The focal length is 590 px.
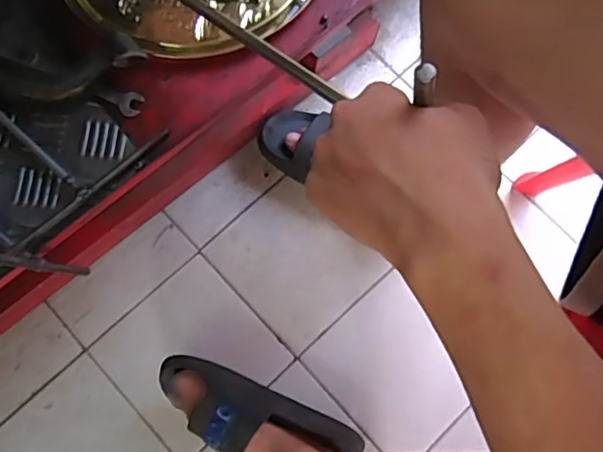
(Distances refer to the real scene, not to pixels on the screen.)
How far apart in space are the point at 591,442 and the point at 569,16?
0.224 metres

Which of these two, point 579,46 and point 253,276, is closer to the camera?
point 579,46

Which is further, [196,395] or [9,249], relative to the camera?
[196,395]

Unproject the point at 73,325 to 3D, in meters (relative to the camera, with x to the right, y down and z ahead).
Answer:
(-0.307, 0.134, 0.783)

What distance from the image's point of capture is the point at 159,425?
0.761 metres

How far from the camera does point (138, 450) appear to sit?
2.465 feet

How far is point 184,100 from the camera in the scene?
522mm

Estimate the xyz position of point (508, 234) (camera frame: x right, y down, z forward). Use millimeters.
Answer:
(86, 4, 248)

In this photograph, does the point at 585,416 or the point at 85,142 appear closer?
the point at 585,416

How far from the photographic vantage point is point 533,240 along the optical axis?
0.866 meters

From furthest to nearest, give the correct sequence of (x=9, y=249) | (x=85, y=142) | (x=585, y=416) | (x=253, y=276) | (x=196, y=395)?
1. (x=253, y=276)
2. (x=196, y=395)
3. (x=85, y=142)
4. (x=9, y=249)
5. (x=585, y=416)

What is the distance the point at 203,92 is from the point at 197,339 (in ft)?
1.267

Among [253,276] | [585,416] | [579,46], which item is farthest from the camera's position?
[253,276]

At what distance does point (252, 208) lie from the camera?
0.829 metres

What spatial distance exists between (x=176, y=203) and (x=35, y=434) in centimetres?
35.3

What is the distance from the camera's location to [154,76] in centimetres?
52.3

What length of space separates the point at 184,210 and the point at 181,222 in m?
0.018

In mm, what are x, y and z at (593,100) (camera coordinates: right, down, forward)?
(167, -72, 346)

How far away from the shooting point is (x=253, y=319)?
0.800 m

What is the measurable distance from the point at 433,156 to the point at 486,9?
5.10 inches

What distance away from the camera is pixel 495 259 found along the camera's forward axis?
0.793ft

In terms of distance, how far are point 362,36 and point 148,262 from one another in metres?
0.447

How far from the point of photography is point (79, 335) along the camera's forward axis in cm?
78.1
